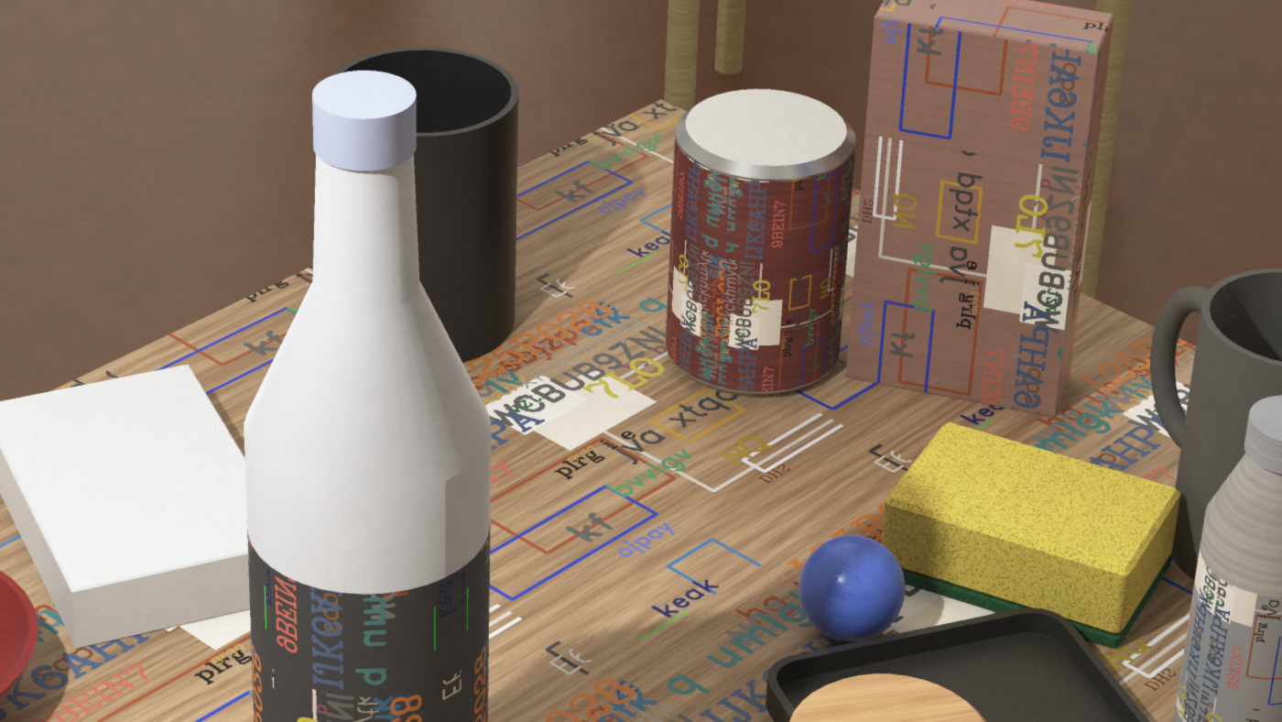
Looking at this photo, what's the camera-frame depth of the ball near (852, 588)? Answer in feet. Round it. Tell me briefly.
Roughly 4 ft.

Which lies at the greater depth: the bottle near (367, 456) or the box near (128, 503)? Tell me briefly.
That would be the box.

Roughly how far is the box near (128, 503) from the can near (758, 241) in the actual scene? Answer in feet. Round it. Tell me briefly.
Looks like 1 ft.

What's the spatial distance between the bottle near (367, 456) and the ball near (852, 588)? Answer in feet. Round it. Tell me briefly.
Straight line: 1 ft.

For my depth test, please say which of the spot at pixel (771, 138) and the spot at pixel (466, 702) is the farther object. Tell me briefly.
The spot at pixel (771, 138).

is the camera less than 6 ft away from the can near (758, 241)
yes

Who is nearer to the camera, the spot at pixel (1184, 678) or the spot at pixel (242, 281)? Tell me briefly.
The spot at pixel (1184, 678), by the look of it.

